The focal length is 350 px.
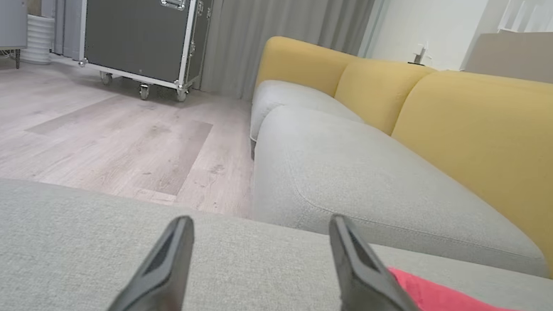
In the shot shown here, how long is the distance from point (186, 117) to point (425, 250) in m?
2.007

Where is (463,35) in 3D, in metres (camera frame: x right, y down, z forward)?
(0.956, -0.611, 1.889)

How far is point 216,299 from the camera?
25.2 centimetres

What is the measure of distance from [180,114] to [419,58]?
1.588 metres

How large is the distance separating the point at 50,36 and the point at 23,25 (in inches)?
15.71

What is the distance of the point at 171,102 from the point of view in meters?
2.690

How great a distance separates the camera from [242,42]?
3.547 m

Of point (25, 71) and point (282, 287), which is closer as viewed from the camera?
point (282, 287)

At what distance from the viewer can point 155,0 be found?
235.2 cm

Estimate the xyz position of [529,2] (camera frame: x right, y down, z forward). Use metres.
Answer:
(1.205, -0.727, 1.766)

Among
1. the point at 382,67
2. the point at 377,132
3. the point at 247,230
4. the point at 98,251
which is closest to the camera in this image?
the point at 98,251

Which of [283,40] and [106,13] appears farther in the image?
[283,40]

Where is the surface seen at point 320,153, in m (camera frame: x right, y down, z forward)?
(0.107, -0.004, 0.871)

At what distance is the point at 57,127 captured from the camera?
156.2 cm

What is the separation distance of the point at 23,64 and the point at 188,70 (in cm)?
131.9

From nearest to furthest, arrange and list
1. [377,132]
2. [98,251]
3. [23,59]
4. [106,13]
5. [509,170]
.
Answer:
1. [98,251]
2. [509,170]
3. [377,132]
4. [106,13]
5. [23,59]

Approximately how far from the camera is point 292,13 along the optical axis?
351.6cm

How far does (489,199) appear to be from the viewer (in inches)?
37.88

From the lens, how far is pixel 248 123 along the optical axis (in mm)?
2701

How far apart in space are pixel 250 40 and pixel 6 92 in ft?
7.280

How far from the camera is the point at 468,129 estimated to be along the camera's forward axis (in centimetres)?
116.0

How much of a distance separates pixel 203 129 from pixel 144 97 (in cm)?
65.3

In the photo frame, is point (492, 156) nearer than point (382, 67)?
Yes
